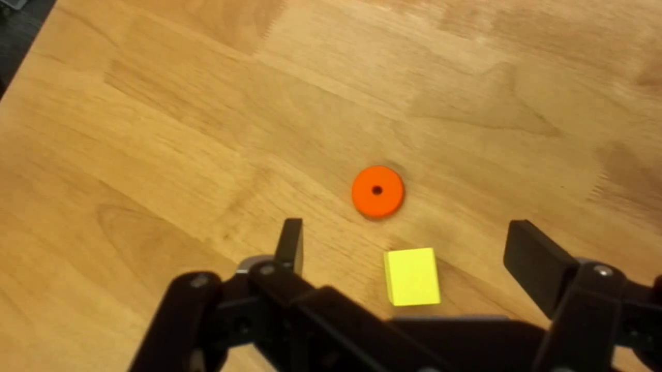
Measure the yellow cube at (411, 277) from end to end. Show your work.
Physical size: about 3.4 cm
Endpoints: (409, 249), (414, 304)
Size in the image = sqrt((414 - 409)^2 + (304 - 249)^2) = 55 px
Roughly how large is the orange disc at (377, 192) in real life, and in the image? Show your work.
Physical size: about 3.7 cm
Endpoints: (351, 192), (404, 192)
Size in the image = 404 - 351 = 53 px
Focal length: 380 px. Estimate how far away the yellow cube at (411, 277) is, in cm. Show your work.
Distance = focal length * physical size / size in the image = 380 * 3.4 / 55 = 23.5 cm
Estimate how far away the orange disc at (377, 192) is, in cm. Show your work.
Distance = focal length * physical size / size in the image = 380 * 3.7 / 53 = 26.5 cm
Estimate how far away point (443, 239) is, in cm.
26.3
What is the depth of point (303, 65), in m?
0.306
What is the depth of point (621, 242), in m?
0.240
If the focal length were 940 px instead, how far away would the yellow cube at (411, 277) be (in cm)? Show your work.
Distance = focal length * physical size / size in the image = 940 * 3.4 / 55 = 58.1 cm
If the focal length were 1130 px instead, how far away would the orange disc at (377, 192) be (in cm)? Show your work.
Distance = focal length * physical size / size in the image = 1130 * 3.7 / 53 = 78.9 cm
